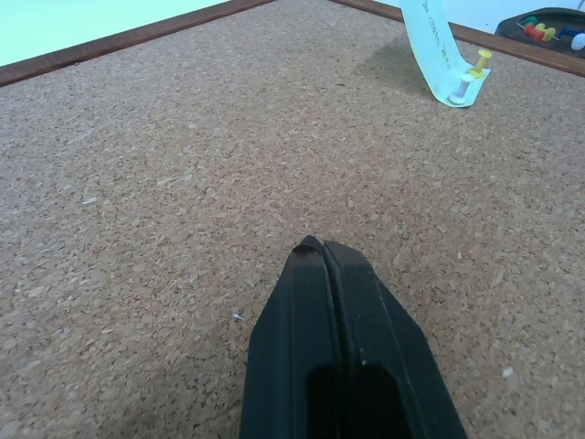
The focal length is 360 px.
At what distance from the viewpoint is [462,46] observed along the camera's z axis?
0.22m

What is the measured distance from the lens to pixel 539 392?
0.274ft

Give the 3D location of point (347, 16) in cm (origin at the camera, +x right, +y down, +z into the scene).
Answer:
(4.0, -14.8, 25.1)

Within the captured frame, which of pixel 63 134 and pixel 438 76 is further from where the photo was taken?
pixel 438 76

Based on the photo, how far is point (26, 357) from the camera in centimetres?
8.6

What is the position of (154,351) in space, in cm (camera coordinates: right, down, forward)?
(-3.4, 3.2, 8.8)

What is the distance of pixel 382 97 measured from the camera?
0.17 metres

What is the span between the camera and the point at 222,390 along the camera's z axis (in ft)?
0.27

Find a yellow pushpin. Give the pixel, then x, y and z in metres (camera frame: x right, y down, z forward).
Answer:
(484,54), at (0.100, -0.088, 0.182)

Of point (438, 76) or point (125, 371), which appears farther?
point (438, 76)

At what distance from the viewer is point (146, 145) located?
0.14m

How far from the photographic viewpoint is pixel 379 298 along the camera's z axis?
7.2cm

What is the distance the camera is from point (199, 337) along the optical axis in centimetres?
9.1

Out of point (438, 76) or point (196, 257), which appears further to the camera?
point (438, 76)

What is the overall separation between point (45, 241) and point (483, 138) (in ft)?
0.56

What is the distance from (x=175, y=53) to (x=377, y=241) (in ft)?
0.55

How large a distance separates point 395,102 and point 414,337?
0.13m

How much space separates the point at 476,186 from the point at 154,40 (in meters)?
0.20
